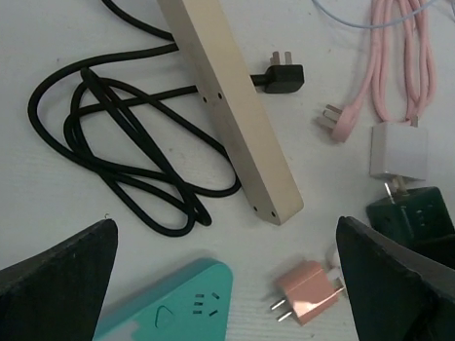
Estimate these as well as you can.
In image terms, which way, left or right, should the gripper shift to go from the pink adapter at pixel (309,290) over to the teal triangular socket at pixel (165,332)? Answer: left
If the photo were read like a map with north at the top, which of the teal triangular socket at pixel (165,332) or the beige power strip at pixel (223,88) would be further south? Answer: the teal triangular socket
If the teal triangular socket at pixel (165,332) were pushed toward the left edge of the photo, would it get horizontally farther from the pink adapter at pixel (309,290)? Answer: yes
